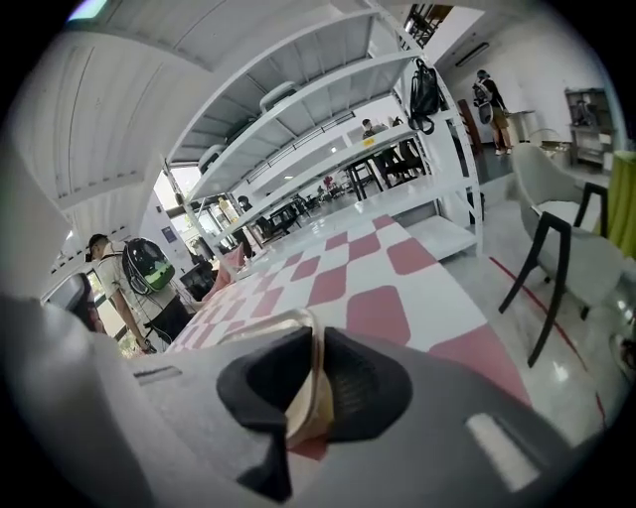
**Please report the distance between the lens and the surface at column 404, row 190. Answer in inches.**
40.5 in

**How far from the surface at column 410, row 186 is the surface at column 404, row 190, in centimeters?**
12.9 cm

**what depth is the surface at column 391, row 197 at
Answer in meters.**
1.029 m

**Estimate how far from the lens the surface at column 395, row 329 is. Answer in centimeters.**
12.5 cm

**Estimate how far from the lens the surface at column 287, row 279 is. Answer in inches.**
14.1 in

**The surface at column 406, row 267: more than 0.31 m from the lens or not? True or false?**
false

